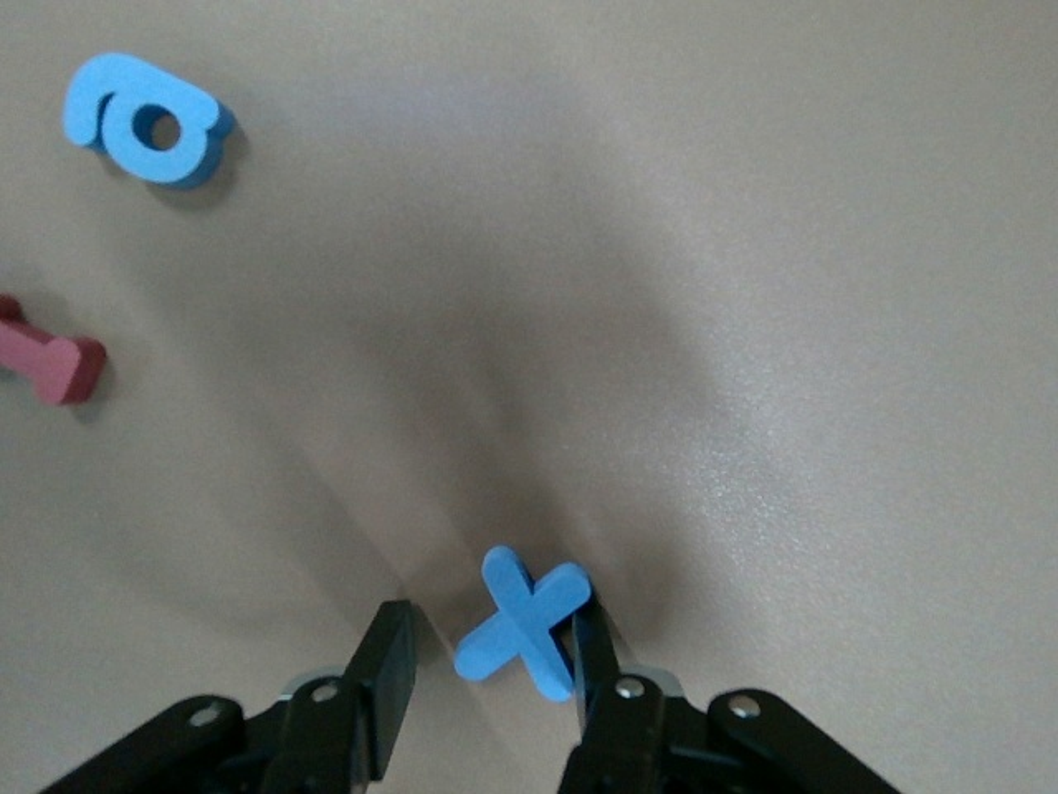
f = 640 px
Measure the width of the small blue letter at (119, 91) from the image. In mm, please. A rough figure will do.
Measured across, the small blue letter at (119, 91) comes to 23 millimeters.
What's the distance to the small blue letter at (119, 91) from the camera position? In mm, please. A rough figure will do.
In this image, the depth of the small blue letter at (119, 91) is roughly 140 millimeters.
